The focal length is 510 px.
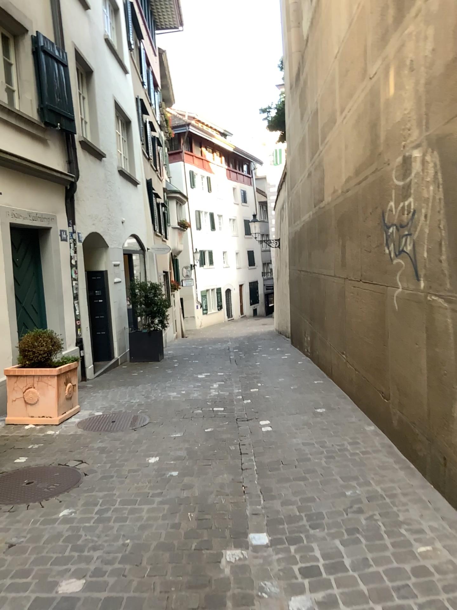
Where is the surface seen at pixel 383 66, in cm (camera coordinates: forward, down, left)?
(369, -168, -113)

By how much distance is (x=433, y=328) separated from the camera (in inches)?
115

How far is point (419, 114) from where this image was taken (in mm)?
2936

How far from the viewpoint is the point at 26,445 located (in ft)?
14.1

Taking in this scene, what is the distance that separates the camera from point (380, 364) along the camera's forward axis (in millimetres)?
4086

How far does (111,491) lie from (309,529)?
132cm

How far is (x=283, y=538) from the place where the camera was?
257cm

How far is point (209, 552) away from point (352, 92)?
4065 millimetres

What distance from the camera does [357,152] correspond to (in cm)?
466

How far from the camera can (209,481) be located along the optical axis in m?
3.35

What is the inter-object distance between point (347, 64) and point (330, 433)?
136 inches

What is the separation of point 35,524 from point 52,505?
24 cm

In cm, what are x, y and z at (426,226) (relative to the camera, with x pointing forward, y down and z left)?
(294, -41, -114)

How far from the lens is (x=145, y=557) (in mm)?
2443

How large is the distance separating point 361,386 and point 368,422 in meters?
0.42

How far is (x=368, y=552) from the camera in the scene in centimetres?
237

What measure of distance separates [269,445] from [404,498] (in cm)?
131

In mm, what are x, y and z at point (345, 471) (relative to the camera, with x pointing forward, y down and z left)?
(3363, 1143, -776)
